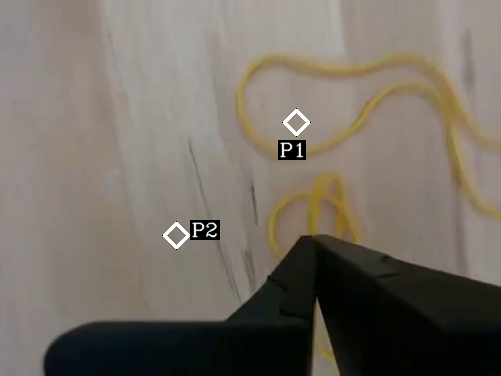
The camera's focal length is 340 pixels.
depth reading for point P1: 13.1 cm
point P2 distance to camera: 12.7 cm
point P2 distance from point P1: 6.3 cm
